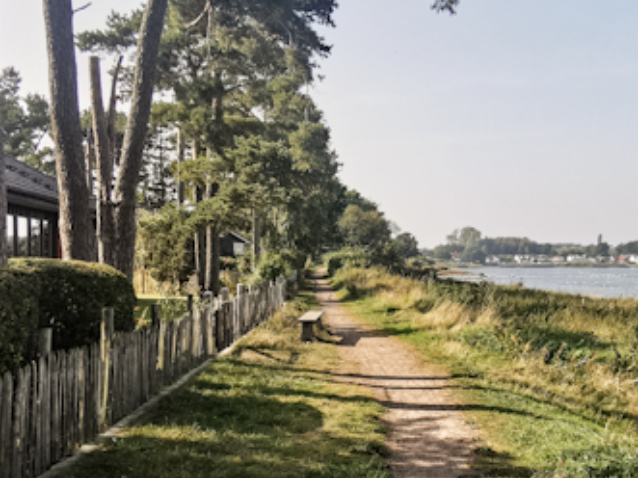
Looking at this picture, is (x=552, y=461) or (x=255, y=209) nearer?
(x=552, y=461)

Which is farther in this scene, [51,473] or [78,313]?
[78,313]

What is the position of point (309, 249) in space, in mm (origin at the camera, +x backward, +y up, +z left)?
(-39654, -786, 400)

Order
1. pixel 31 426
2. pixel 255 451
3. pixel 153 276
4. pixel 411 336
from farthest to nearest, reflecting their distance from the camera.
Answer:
pixel 153 276 → pixel 411 336 → pixel 255 451 → pixel 31 426

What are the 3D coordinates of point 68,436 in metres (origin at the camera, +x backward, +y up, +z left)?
(-7.01, -2.10, 2.60)

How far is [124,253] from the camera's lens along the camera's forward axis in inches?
598

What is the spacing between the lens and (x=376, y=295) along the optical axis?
107 ft

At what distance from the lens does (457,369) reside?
13.3m

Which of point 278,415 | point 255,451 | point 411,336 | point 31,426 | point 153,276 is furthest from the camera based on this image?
point 153,276

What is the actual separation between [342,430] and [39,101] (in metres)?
55.5

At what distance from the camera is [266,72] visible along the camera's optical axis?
79.0 ft

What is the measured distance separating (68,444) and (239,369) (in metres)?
5.40

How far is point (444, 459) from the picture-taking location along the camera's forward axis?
7534 millimetres

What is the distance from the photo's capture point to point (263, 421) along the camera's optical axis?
878 cm

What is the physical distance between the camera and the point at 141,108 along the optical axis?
14860mm

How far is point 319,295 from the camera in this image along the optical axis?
3763cm

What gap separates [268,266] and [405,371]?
16.5m

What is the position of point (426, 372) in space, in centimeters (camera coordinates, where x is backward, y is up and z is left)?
(-1311, -279, -226)

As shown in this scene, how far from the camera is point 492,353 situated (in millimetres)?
14239

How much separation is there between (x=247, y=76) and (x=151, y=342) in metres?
19.2

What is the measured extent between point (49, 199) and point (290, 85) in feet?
48.4

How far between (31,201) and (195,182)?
220 inches

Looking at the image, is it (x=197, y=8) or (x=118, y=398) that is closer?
(x=118, y=398)
